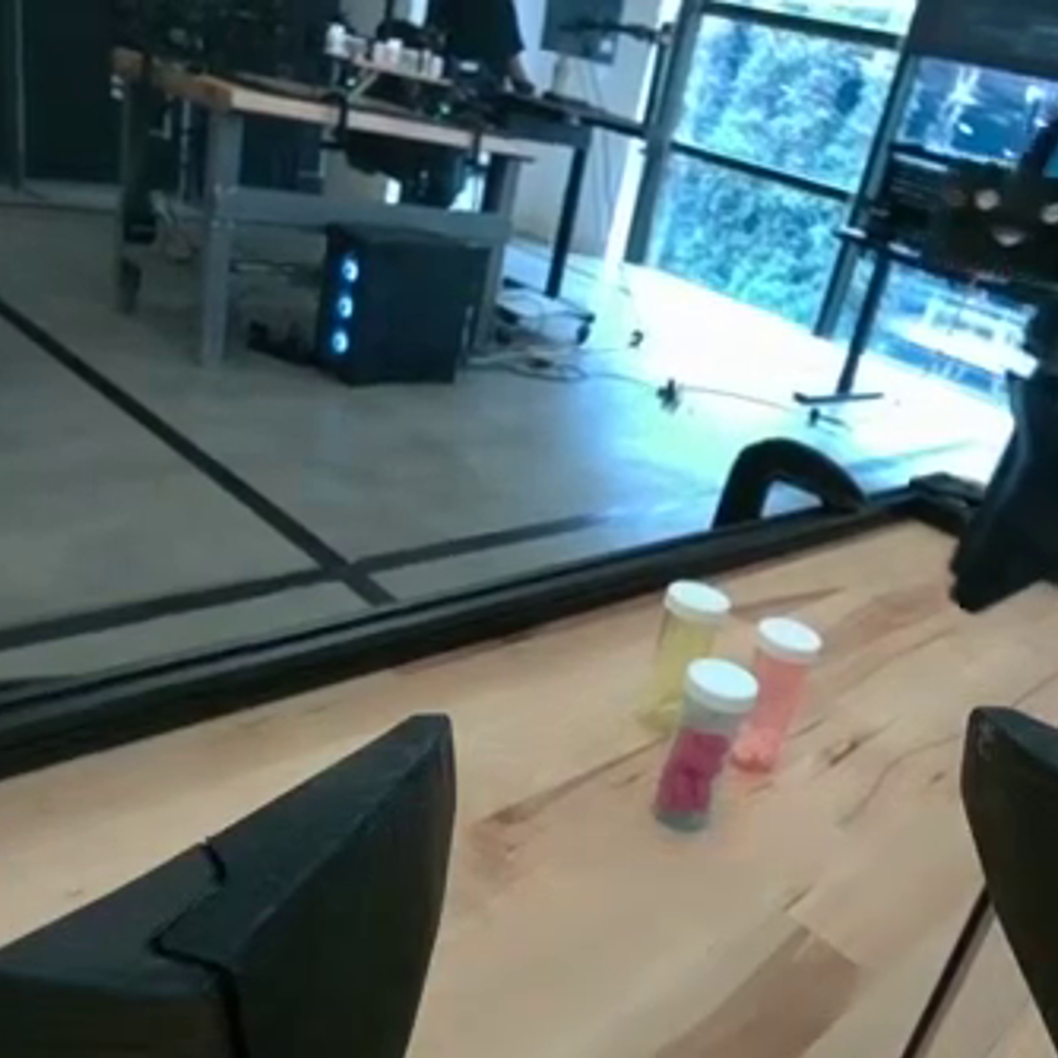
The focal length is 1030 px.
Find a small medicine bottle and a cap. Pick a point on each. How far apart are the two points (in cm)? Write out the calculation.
Small medicine bottle: at (790, 647), depth: about 41.0 cm
Cap: at (720, 682), depth: about 36.8 cm
Difference across the image: about 3.4 cm
Depth difference = 41.0 - 36.8 = 4.2 cm
Total distance = sqrt(difference across the image^2 + depth difference^2) = sqrt(3.4^2 + 4.2^2) = 5.4 cm
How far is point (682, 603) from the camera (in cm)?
42.1
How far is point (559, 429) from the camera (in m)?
3.037
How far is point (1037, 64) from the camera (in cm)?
340.9
